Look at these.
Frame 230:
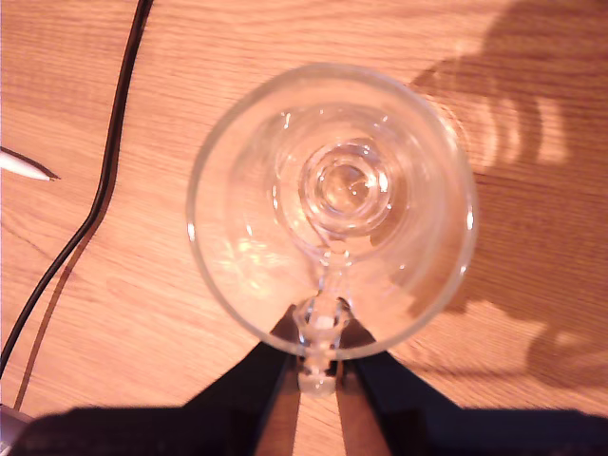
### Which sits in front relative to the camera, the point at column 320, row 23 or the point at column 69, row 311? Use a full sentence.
Comparing how far the point at column 320, row 23 and the point at column 69, row 311 are from the camera, the nearer is the point at column 320, row 23.

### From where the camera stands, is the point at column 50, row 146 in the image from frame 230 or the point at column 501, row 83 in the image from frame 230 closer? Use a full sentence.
Measured from the camera, the closer of the point at column 50, row 146 in the image from frame 230 and the point at column 501, row 83 in the image from frame 230 is the point at column 501, row 83 in the image from frame 230.

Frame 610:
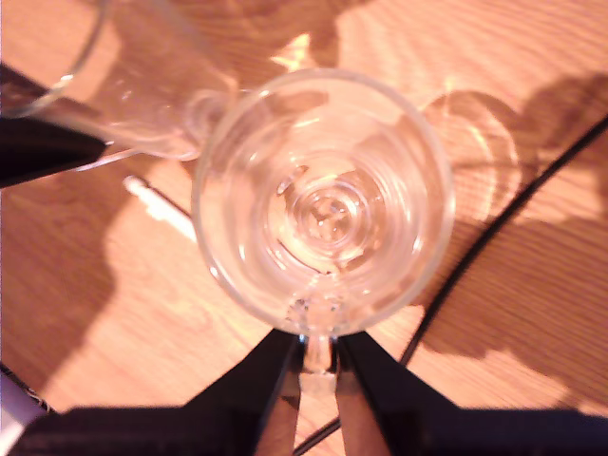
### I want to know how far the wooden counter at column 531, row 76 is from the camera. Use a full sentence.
The range from the camera to the wooden counter at column 531, row 76 is 19.2 cm.

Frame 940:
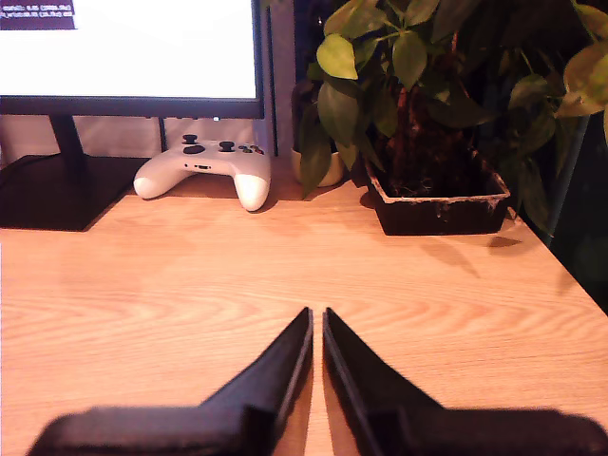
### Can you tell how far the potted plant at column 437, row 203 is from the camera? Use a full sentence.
The image puts the potted plant at column 437, row 203 at a depth of 39.8 cm.

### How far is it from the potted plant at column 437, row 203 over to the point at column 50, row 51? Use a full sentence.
The point at column 50, row 51 lies at a distance from the potted plant at column 437, row 203 of about 38.2 cm.

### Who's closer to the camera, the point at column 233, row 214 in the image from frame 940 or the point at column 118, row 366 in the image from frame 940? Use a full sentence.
Of the point at column 233, row 214 in the image from frame 940 and the point at column 118, row 366 in the image from frame 940, the lower depth value goes to the point at column 118, row 366 in the image from frame 940.

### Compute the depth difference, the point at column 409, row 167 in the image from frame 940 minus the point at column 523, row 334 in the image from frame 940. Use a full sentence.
The camera's distance to the point at column 409, row 167 in the image from frame 940 is greater than its distance to the point at column 523, row 334 in the image from frame 940 by 16.7 cm.

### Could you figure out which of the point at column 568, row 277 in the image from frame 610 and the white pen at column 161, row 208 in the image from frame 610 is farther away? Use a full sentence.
Given the point at column 568, row 277 in the image from frame 610 and the white pen at column 161, row 208 in the image from frame 610, the farther one from the lens is the white pen at column 161, row 208 in the image from frame 610.

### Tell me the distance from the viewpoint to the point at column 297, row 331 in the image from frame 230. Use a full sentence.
Along the camera's viewing axis, the point at column 297, row 331 in the image from frame 230 is 11.1 cm out.

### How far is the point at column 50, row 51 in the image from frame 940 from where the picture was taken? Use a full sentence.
The range from the camera to the point at column 50, row 51 in the image from frame 940 is 39.8 cm.

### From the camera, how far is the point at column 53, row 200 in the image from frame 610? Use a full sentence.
The depth of the point at column 53, row 200 in the image from frame 610 is 27.4 cm.

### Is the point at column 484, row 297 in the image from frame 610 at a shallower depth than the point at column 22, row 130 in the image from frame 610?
No.

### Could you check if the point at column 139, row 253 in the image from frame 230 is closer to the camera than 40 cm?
Yes.

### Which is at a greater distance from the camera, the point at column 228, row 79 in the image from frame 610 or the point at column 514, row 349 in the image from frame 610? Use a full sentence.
Out of the point at column 228, row 79 in the image from frame 610 and the point at column 514, row 349 in the image from frame 610, the one further from the camera is the point at column 228, row 79 in the image from frame 610.

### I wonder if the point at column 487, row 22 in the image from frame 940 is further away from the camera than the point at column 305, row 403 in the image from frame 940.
Yes.

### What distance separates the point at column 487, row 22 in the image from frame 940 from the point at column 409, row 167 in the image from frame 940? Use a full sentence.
The vector from the point at column 487, row 22 in the image from frame 940 to the point at column 409, row 167 in the image from frame 940 has a length of 16.2 cm.

